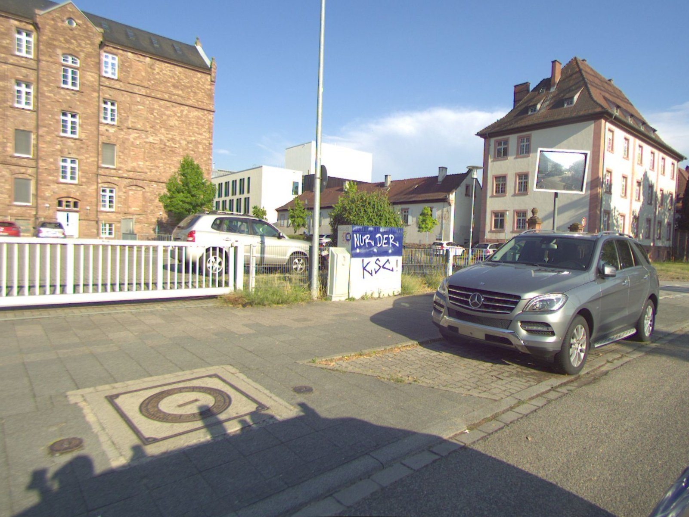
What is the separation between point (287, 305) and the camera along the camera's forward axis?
840 cm

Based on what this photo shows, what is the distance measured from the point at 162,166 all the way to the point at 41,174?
31.7ft

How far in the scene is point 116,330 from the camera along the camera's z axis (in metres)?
5.92

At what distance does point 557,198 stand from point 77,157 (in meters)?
41.2

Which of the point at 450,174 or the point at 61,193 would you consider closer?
the point at 61,193

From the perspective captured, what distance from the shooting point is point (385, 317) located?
765cm

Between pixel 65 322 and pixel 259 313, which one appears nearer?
pixel 65 322

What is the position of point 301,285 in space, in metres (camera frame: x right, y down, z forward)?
(-0.94, 0.58, 9.47)

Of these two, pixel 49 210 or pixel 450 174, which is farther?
pixel 450 174

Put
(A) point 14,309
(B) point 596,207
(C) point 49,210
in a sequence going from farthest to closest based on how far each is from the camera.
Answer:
(C) point 49,210 → (B) point 596,207 → (A) point 14,309

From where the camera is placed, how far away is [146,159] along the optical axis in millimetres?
41090

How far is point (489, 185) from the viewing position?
134 feet

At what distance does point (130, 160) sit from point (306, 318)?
39465mm

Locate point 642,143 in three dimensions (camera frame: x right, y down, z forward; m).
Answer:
(27.50, -10.18, 38.43)

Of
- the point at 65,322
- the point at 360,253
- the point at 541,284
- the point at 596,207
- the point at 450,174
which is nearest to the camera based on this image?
the point at 541,284

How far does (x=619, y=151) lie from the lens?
115 feet

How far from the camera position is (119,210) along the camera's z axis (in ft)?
131

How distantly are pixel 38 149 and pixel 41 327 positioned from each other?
1501 inches

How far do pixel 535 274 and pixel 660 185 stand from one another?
4807 cm

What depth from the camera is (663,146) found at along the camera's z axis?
139 feet

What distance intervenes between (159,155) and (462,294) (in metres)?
42.3

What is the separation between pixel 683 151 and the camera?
45.4 metres

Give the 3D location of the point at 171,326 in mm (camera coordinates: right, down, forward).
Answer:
(-2485, 942, 6240)
